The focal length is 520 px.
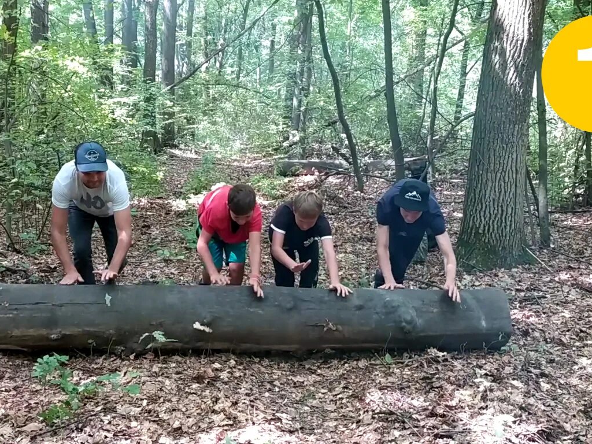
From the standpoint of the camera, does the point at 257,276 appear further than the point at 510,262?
No

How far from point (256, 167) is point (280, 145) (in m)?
0.88

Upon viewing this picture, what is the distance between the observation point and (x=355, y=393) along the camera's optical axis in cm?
374

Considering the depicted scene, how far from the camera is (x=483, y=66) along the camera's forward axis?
6.71 m

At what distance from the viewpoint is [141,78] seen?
13778mm

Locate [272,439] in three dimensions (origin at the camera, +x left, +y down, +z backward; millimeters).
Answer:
(138, 1268, -3060)

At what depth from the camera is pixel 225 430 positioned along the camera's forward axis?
311 centimetres

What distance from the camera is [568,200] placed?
1007cm

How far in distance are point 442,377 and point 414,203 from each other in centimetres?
140

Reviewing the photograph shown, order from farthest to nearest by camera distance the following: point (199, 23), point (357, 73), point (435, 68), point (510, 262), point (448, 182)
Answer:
point (199, 23) → point (357, 73) → point (448, 182) → point (435, 68) → point (510, 262)

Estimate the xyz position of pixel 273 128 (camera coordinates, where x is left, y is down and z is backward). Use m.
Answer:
(0.61, -2.54, -14.25)

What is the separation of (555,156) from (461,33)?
3227 millimetres

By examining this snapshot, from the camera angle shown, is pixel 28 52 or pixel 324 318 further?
pixel 28 52

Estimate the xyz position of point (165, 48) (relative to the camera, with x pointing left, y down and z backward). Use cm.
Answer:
(417, -553, -1658)

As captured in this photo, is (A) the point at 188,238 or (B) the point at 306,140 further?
(B) the point at 306,140

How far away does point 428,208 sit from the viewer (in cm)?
452

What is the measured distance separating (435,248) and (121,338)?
5.11 metres

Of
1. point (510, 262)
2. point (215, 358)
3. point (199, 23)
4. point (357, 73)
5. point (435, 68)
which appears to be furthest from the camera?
point (199, 23)

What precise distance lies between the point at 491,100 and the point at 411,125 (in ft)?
20.7

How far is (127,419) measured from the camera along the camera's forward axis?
10.3 feet

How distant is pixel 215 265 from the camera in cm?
476

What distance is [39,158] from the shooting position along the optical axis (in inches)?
265

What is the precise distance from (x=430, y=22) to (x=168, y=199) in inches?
321
